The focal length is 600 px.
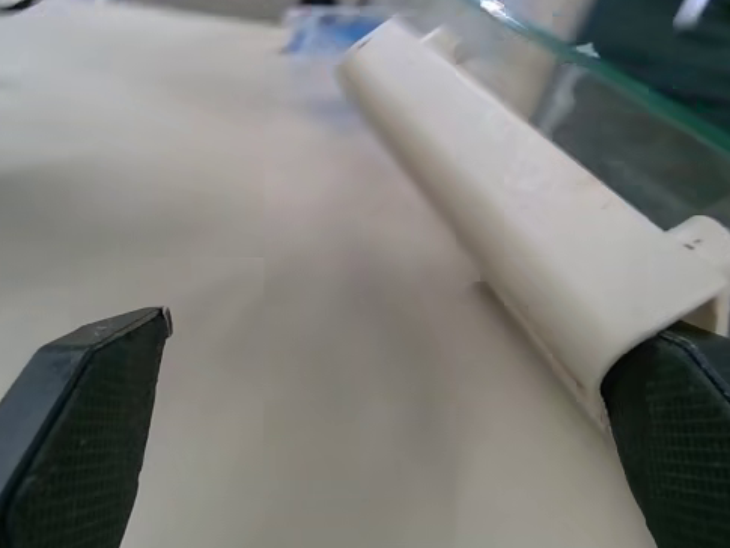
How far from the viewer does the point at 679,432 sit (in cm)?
7.2

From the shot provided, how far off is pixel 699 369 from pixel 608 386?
0.017 metres

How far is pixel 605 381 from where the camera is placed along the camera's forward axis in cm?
8.6

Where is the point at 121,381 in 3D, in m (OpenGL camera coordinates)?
(-0.033, -0.014, -0.078)

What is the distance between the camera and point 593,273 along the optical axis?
0.309 ft

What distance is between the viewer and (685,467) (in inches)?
2.77

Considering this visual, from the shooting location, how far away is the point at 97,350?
0.073 metres

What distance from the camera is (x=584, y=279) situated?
0.094 meters

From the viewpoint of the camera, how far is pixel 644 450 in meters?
0.078

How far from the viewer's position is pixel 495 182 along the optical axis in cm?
12.9

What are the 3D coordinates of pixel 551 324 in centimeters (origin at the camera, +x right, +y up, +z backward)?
(3.0, -0.8, -9.7)

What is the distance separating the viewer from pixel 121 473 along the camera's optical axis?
0.255 feet

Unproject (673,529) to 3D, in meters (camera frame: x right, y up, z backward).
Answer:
(0.038, -0.032, -0.073)
